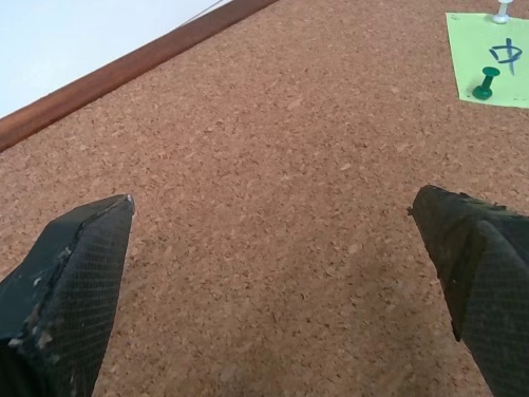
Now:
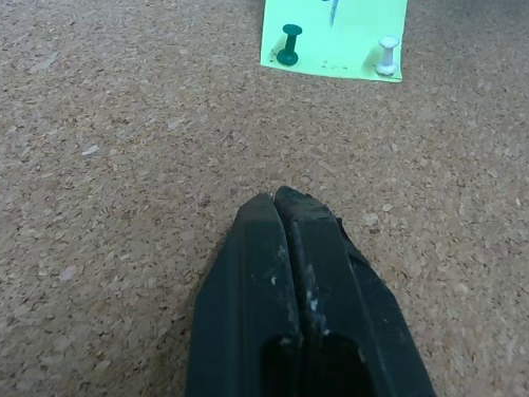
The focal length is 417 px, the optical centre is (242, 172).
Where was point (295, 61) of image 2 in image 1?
[489, 96]
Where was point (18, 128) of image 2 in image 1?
[293, 150]
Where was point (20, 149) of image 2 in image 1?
[299, 165]
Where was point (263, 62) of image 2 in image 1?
[461, 97]
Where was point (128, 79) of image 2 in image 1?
[358, 113]
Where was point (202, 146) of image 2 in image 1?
[426, 165]
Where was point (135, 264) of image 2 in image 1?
[396, 246]
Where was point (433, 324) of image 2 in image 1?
out of view
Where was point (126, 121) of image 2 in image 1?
[365, 146]
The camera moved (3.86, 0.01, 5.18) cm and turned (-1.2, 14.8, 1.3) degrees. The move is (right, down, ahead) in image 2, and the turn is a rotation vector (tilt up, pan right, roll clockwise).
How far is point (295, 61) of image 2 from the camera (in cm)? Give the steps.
Same point in image 1: (489, 96)
Lens distortion: small
With the camera's turn undone = (489, 96) rotated by (1.2, -14.8, -1.3) degrees = (359, 92)
Shift in x = 359 − 295 = 64 px
Pixels from centre = 359 − 242 = 117 px
Depth = (focal length × move right − pixels from centre × move ahead) ÷ shift = (417 × 3.86 − 117 × 5.18) ÷ 64 = (1609.62 − 606.06) ÷ 64 = 1003.56 ÷ 64 = 15.7 cm
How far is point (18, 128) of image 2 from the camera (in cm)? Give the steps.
Same point in image 1: (293, 150)
Lens distortion: small
With the camera's turn undone = (293, 150) rotated by (1.2, -14.8, -1.3) degrees = (184, 141)
Shift in x = 184 − 18 = 166 px
Pixels from centre = 184 − 242 = -58 px
Depth = (focal length × move right − pixels from centre × move ahead) ÷ shift = (417 × 3.86 − (-58) × 5.18) ÷ 166 = (1609.62 − (-300.44)) ÷ 166 = 1910.06 ÷ 166 = 11.5 cm
